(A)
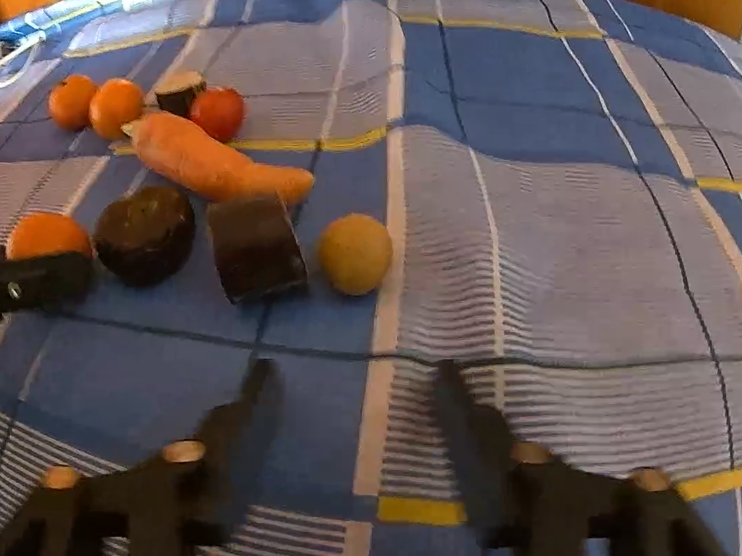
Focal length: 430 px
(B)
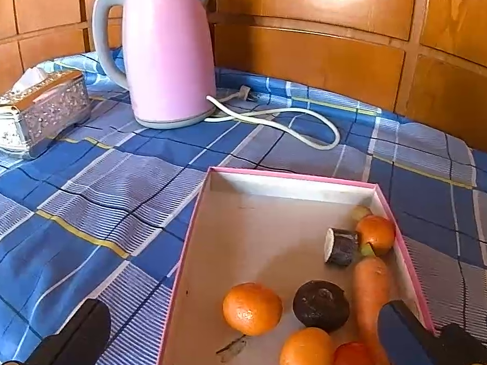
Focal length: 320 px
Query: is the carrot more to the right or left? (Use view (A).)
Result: left
